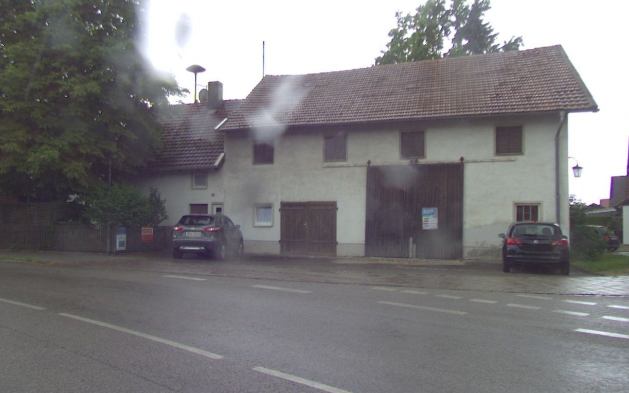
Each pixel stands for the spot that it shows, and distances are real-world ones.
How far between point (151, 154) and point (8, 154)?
5560 mm

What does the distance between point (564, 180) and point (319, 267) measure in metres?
9.50

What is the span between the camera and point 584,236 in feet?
68.0

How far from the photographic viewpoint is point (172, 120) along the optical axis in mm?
23387

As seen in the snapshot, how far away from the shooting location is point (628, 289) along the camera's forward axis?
11.3 m

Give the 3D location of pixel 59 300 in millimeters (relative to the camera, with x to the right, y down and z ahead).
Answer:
(-4615, 1832, 8873)

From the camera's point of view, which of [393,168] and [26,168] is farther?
[393,168]

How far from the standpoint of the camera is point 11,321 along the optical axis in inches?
652

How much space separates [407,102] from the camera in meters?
21.3

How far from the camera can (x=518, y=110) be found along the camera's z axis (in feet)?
62.1

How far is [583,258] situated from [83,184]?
1825 centimetres

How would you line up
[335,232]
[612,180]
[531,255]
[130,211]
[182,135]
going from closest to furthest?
[531,255] → [130,211] → [335,232] → [182,135] → [612,180]

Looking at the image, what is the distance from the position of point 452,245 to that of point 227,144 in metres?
10.2

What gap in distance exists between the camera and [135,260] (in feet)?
56.1

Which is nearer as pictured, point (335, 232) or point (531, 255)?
point (531, 255)

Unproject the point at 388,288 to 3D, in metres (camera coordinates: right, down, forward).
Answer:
(1.49, 1.86, 10.73)

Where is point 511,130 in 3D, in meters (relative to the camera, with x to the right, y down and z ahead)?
(7.12, -2.32, 19.61)

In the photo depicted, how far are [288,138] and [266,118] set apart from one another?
1370 millimetres

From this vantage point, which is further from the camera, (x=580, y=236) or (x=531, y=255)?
(x=580, y=236)

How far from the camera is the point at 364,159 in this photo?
20.8 meters

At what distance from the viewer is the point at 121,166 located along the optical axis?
19564 millimetres

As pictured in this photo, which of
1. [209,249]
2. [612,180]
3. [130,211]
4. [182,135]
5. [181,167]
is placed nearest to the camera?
[209,249]

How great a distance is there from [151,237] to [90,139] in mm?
4837
